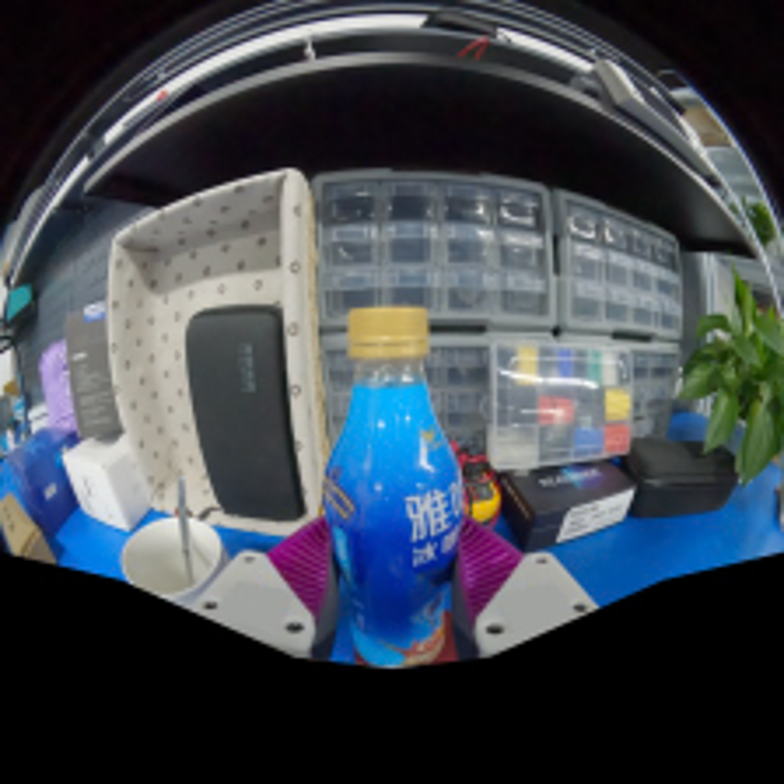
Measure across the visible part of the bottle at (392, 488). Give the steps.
True size ≈ 4.6 cm
Opposite edges: (327, 488), (460, 488)
Size in the image = 460 - 327 = 133 px
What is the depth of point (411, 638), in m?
0.108
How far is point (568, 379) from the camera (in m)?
0.292
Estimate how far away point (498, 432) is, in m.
0.297
